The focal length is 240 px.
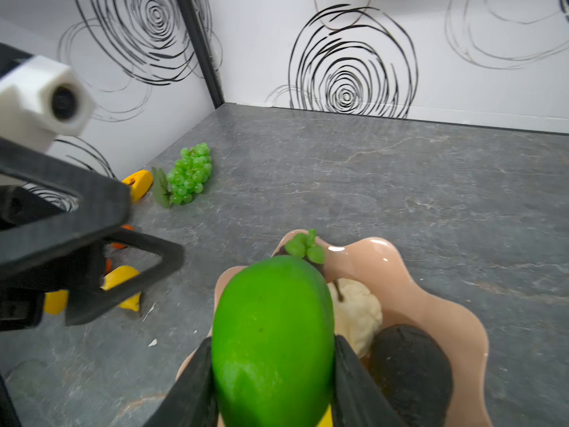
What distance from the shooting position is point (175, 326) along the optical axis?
0.306 meters

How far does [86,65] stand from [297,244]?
2.011 ft

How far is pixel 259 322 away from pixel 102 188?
7.0cm

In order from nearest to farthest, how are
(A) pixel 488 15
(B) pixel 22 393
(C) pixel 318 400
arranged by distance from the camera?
1. (C) pixel 318 400
2. (B) pixel 22 393
3. (A) pixel 488 15

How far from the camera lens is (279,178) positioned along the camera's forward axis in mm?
468

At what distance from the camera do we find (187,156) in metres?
0.497

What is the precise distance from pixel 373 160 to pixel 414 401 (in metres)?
0.372

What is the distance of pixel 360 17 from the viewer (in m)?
0.495

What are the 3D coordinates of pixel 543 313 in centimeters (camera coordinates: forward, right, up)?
(25.9, 26.3, -9.5)

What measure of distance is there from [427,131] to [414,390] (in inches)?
18.11

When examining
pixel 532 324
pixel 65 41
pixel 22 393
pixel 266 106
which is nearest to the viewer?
pixel 532 324

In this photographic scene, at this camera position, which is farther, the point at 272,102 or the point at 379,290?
the point at 272,102

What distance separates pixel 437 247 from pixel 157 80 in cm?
73.3

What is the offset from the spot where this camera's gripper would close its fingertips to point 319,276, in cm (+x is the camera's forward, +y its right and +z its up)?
(0.3, 2.0, 2.6)

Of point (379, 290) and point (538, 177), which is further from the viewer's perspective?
point (538, 177)

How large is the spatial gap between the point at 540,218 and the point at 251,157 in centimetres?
47.2

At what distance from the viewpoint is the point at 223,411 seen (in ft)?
0.232

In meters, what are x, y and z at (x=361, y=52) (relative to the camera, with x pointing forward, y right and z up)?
(0.533, 0.169, 0.332)

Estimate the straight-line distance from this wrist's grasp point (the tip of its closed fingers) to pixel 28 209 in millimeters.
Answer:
147

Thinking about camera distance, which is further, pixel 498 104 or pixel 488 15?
pixel 498 104

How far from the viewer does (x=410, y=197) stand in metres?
0.385

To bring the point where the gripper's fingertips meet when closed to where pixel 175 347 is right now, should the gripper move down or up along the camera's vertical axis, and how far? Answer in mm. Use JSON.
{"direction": "down", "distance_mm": 104}

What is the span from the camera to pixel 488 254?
30.7 centimetres

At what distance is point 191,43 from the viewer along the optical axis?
2.260 ft

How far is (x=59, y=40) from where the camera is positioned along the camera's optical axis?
1.484 feet

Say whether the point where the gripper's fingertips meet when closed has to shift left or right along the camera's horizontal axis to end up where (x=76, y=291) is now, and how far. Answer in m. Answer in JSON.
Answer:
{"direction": "left", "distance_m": 0.128}

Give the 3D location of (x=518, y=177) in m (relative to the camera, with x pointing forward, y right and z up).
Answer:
(0.377, 0.350, 0.051)
